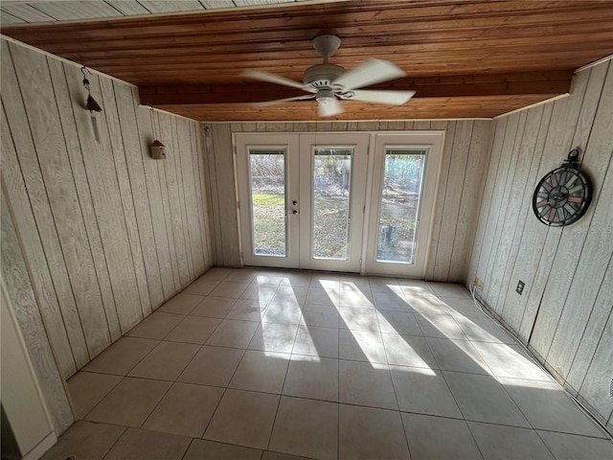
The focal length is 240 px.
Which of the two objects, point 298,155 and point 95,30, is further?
point 298,155

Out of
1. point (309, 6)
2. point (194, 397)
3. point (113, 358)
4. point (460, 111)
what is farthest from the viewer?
point (460, 111)

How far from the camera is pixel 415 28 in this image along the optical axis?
1315 millimetres

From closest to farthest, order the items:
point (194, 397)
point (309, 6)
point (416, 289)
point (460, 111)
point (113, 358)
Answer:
point (309, 6), point (194, 397), point (113, 358), point (460, 111), point (416, 289)

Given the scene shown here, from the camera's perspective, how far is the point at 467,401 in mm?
1665

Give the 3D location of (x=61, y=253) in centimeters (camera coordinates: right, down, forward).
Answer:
(-176, 17, 174)

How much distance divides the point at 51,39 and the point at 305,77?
5.01 feet

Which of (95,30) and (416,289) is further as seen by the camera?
(416,289)

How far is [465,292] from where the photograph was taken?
3.15m

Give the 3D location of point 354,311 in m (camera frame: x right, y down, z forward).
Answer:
(0.54, 0.91, 2.70)

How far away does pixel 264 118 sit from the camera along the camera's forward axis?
3109 millimetres

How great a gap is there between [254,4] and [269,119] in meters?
2.14

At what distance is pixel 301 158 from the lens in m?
3.36

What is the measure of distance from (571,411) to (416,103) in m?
2.55

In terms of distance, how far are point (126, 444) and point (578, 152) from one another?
354 cm

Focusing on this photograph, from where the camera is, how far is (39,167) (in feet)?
5.20

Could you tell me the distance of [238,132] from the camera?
3.39m

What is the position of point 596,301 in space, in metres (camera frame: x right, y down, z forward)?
(1.90, 0.47, 1.58)

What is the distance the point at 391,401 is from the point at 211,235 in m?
3.21

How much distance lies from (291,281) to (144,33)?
2850mm

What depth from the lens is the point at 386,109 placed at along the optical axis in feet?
8.38

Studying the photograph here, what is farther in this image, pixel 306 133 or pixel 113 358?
pixel 306 133

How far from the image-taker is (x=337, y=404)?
1.63m
